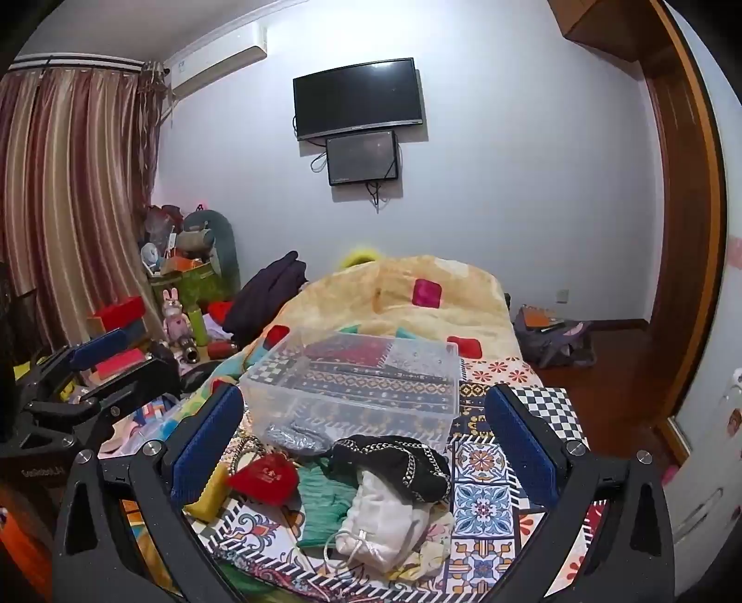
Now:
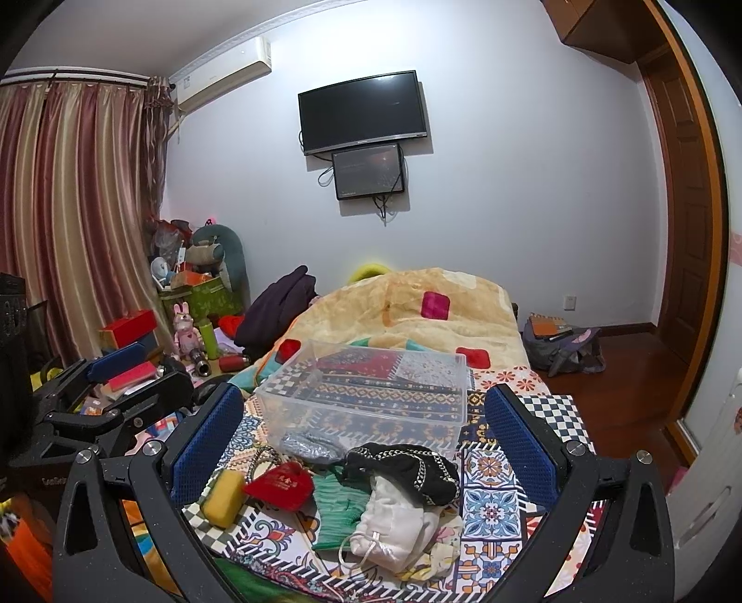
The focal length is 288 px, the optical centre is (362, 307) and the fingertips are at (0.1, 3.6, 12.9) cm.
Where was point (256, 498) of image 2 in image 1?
[240, 491]
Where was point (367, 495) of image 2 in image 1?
[354, 489]
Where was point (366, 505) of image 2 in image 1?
[352, 501]
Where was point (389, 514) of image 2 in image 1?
[376, 511]
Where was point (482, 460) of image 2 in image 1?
[474, 454]
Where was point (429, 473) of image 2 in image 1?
[418, 468]
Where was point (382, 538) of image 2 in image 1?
[368, 537]
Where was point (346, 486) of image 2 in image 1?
[332, 480]
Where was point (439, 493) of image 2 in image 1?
[429, 490]
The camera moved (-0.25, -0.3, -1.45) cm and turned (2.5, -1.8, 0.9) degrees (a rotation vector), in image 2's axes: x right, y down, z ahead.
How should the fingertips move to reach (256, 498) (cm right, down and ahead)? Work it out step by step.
Same point in image 1: (240, 491)
Lens distortion: too large to triangulate
Depth by eye ≈ 23.5 cm
Right of the camera ≈ -11.0 cm
Down from the camera ≈ 19.8 cm
Offset = (right, down, depth) - fingertips = (-11.0, 19.8, 23.5) - (0.1, 3.6, 12.9) = (-11.1, 16.2, 10.6) cm
Between the fingers? no
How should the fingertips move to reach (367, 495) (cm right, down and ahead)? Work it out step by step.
Same point in image 1: (354, 489)
Lens distortion: too large to triangulate
Depth by eye ≈ 24.0 cm
Right of the camera ≈ 0.5 cm
Down from the camera ≈ 18.5 cm
Offset = (right, down, depth) - fingertips = (0.5, 18.5, 24.0) - (0.1, 3.6, 12.9) = (0.4, 14.9, 11.1) cm
Between the fingers? no
